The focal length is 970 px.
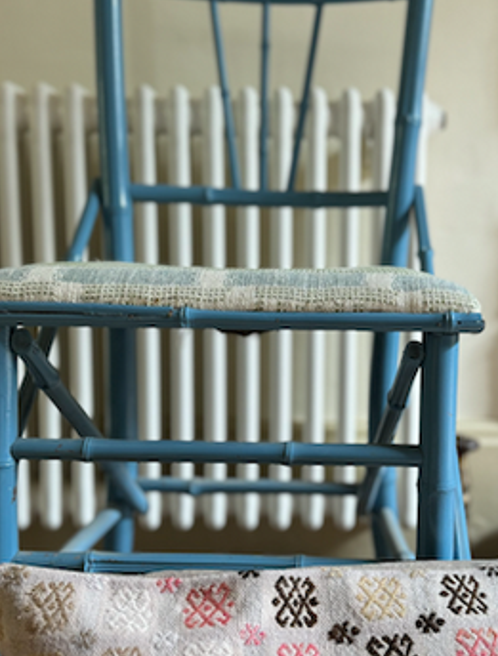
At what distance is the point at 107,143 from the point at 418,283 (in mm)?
489

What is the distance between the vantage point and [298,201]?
1137 millimetres

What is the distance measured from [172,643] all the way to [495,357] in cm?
95

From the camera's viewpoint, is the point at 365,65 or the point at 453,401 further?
the point at 365,65

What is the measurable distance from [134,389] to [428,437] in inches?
17.6

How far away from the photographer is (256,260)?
1345mm

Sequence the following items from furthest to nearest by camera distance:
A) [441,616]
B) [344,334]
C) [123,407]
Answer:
1. [344,334]
2. [123,407]
3. [441,616]

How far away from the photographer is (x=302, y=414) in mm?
1437

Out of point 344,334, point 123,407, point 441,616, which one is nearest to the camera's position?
point 441,616

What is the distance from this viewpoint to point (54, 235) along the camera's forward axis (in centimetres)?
141

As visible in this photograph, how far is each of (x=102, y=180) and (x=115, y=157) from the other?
3 cm

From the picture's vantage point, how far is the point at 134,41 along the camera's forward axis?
4.80 feet

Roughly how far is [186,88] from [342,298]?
0.74 meters

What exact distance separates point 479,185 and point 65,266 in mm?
855

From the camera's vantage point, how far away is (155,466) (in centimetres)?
139

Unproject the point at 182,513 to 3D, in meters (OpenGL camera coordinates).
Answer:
(-0.09, -0.26, -1.37)

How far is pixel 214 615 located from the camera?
67cm

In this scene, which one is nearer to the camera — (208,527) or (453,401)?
(453,401)

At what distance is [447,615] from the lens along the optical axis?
2.18 ft

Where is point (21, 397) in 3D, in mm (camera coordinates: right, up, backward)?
(-196, -61, -859)

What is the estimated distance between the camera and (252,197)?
114 centimetres

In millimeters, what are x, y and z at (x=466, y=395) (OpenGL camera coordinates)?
(343, -107, -1500)

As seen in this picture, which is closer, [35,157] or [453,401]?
[453,401]
